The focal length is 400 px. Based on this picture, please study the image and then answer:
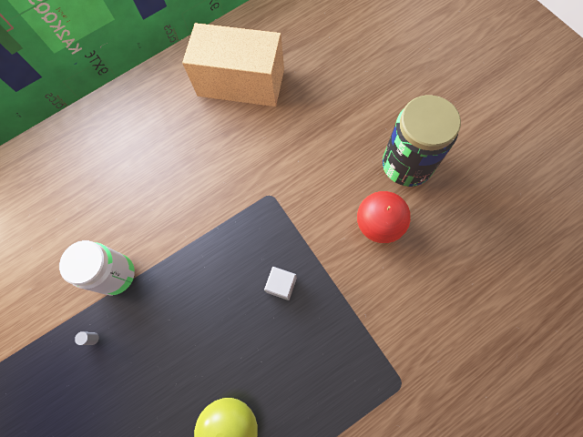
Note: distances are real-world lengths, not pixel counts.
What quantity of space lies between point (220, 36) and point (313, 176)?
25.7 centimetres

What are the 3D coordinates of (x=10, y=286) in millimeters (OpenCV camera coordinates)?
(-420, 101, 597)

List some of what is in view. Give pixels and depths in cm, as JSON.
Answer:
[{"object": "box", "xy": [235, 64], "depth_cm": 59.7}, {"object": "jar", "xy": [421, 139], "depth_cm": 49.5}, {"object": "cylinder", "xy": [86, 338], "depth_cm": 53.8}, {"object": "block", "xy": [281, 283], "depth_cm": 54.5}]

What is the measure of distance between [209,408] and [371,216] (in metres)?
0.318

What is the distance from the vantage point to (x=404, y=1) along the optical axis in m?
0.725

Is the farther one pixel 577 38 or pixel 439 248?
pixel 577 38

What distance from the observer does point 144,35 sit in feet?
2.540

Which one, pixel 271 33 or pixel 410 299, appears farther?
pixel 271 33

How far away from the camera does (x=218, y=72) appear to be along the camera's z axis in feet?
1.996

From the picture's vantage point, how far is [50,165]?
656 mm

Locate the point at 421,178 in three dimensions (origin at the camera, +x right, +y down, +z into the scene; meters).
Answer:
(0.190, -0.058, 0.584)

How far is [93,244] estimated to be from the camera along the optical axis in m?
0.511

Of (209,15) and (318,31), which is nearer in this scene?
(318,31)

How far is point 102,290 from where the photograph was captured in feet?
1.773

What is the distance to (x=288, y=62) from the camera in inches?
27.42

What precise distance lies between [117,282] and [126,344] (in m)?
0.091

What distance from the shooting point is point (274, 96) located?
644 mm

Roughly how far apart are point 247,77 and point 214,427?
48.0 cm
